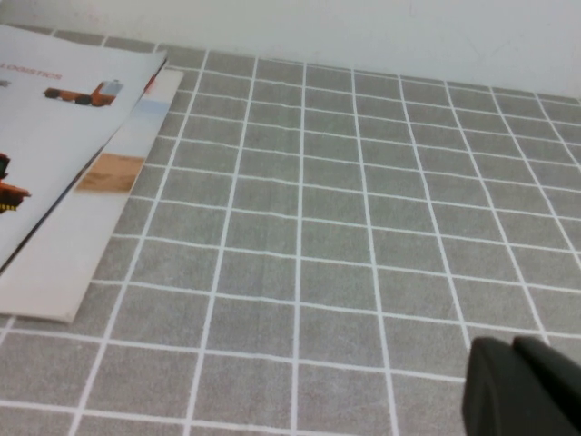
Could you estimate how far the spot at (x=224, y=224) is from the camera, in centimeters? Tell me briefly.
Around 36cm.

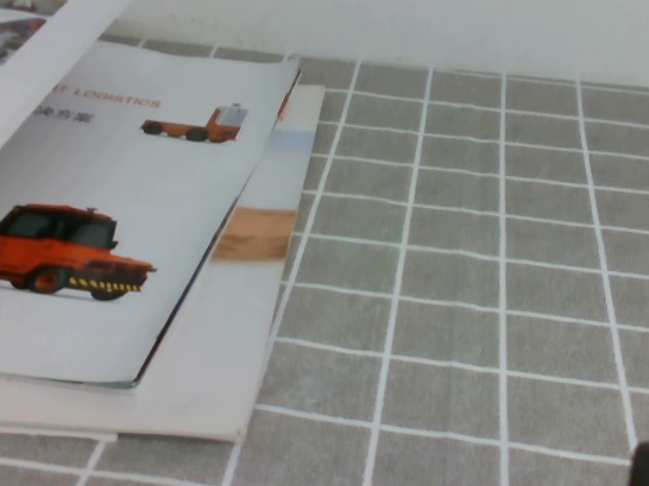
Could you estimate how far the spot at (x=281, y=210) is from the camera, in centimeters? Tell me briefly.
Around 43cm.

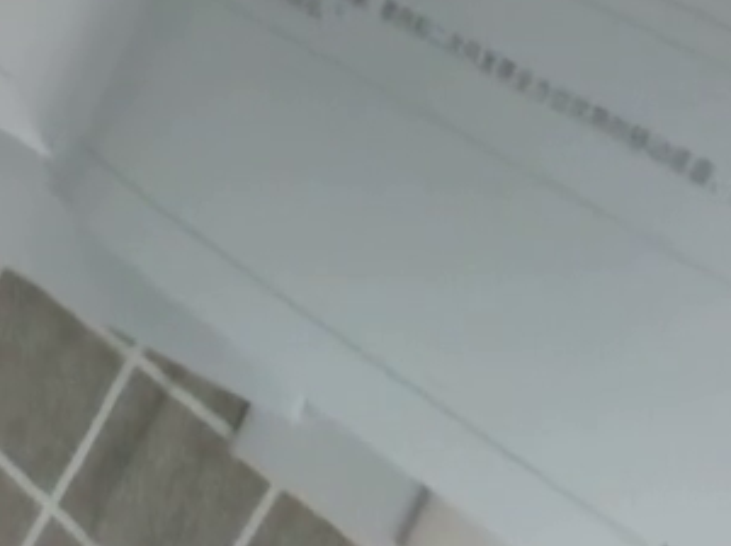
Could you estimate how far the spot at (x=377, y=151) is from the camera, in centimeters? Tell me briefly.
Around 26cm.

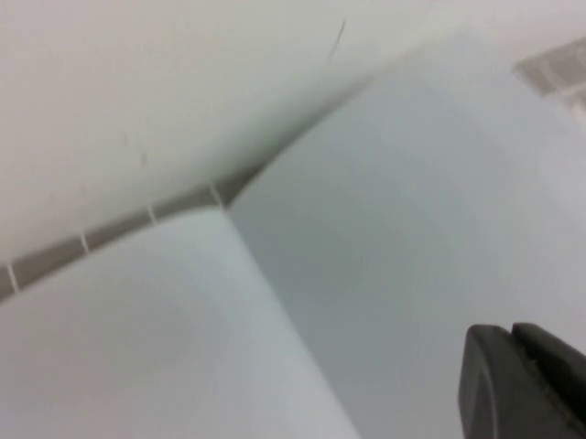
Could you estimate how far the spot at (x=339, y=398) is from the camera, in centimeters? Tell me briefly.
Around 36cm.

